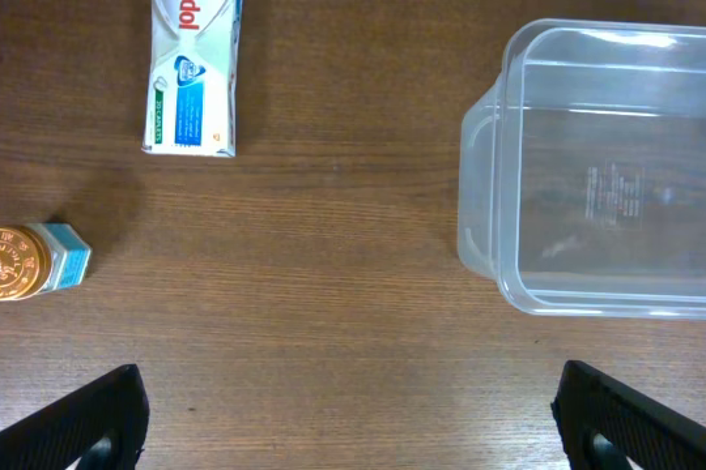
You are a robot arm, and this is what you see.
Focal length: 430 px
To move the gold-lidded jar away from the middle of the image, do I slide it left or right?
Answer: left
Scanning this image right to left, as in Arabic, would you reach the gold-lidded jar before or after the centre?
Answer: after
